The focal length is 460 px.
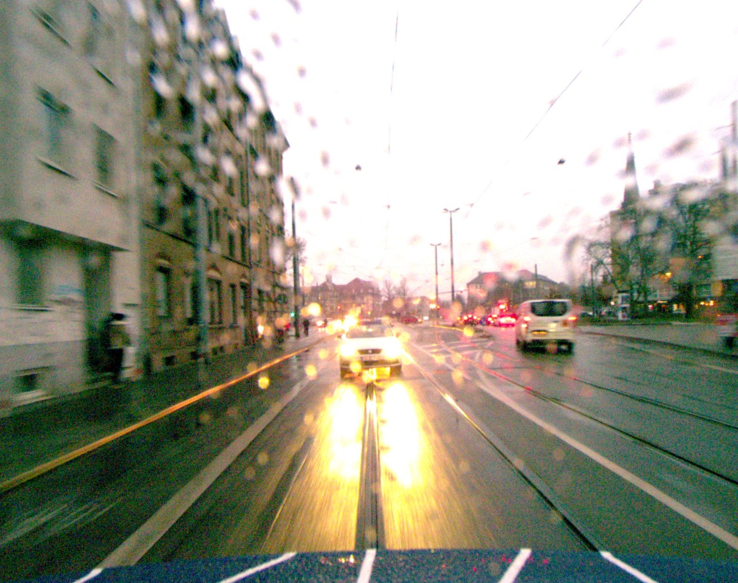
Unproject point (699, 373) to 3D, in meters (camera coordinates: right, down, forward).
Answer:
(7.79, 1.96, 10.60)

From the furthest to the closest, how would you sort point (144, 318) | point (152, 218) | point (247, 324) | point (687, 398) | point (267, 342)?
point (267, 342)
point (247, 324)
point (152, 218)
point (144, 318)
point (687, 398)

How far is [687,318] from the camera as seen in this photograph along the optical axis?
2040 inches

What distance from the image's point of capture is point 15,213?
821cm

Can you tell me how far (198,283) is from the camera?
52.7ft

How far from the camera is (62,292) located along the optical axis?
33.2 ft

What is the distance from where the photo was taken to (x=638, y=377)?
1023 cm

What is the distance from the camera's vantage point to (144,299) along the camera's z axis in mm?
13500

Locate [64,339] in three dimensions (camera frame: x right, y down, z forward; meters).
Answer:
(-6.71, 1.09, 10.08)

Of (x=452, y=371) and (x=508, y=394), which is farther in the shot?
(x=452, y=371)

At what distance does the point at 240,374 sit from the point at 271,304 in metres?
17.5

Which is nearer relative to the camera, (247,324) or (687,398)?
(687,398)

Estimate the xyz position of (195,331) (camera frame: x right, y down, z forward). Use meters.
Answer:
(-6.54, 1.57, 17.25)

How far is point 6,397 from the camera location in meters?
8.39

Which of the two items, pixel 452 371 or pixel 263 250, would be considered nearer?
pixel 452 371

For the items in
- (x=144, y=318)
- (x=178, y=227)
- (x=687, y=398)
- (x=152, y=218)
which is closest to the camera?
(x=687, y=398)

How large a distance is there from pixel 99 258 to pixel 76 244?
2.21 metres

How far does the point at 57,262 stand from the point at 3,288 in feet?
5.23

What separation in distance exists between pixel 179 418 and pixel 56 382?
3.20 m

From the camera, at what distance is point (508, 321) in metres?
55.1

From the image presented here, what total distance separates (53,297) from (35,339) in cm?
102

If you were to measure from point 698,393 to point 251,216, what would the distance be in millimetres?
22959

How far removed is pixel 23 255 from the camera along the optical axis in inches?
365
